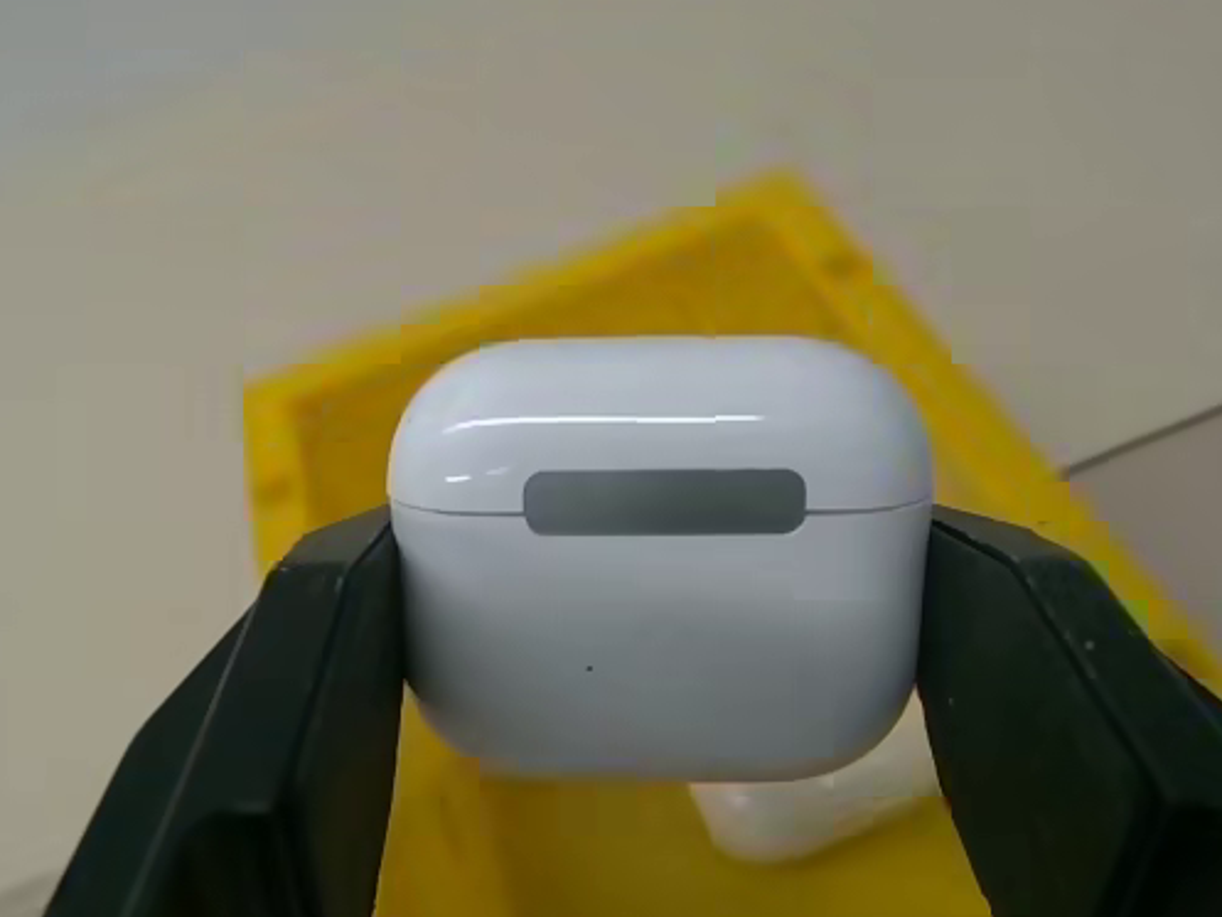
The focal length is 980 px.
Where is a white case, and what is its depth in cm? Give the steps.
Pixel: (657, 642)
Edge pixels: (402, 560), (925, 560)
Size in pixels = 925 - 402 = 523 px
Physical size ≈ 4.6 cm
Depth = focal length × physical size / size in pixels = 980 × 4.6 / 523 = 8.6 cm
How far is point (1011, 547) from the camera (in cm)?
7.8
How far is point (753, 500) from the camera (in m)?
0.08
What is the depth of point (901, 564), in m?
0.08
